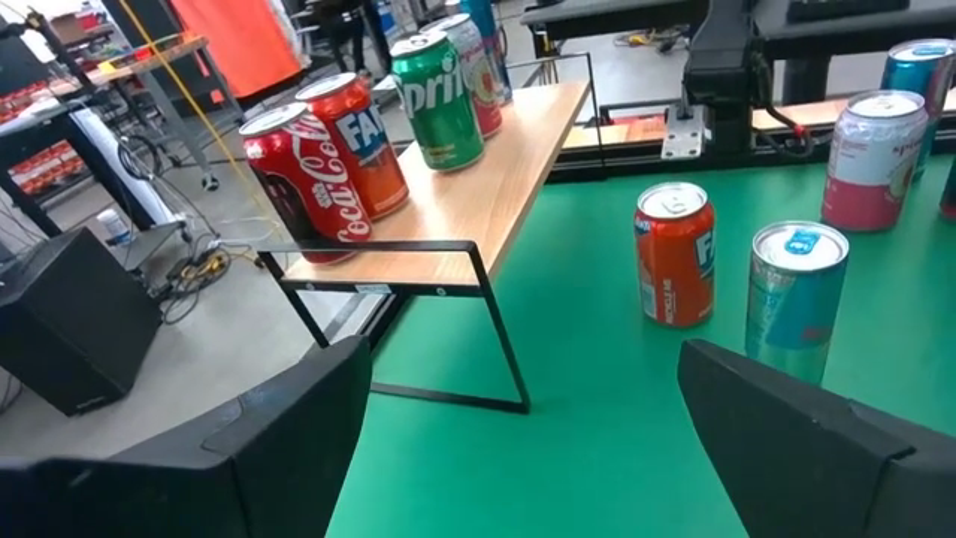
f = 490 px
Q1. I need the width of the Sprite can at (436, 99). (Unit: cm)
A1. around 6.3 centimetres

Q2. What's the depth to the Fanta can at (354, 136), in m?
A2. around 0.404 metres

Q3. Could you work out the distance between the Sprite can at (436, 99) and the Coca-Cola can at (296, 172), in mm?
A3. around 154 millimetres

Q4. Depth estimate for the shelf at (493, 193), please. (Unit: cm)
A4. around 43.5 centimetres

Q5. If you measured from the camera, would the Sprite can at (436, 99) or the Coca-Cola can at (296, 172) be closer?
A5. the Coca-Cola can

